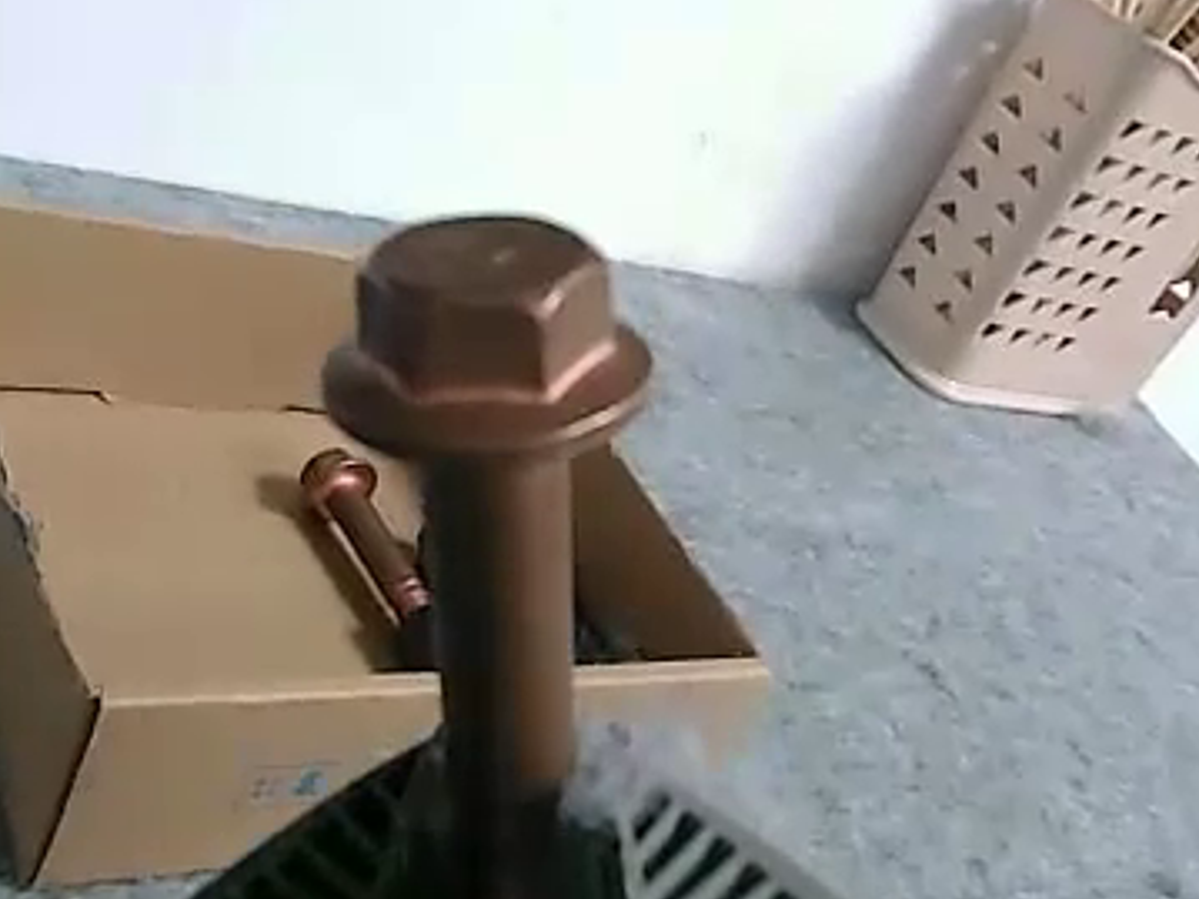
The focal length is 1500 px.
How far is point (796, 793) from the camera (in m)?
0.393
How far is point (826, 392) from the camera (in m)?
0.614
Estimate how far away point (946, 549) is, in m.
0.547
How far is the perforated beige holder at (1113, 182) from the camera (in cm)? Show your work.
Physical span ≈ 15.2 cm
Edge pixels: (996, 402), (1191, 67)
Apparent span = √((1191 − 996)² + (402 − 67)²) = 388 px
Depth = focal length × physical span / apparent span = 1500 × 15.2 / 388 = 58.8 cm
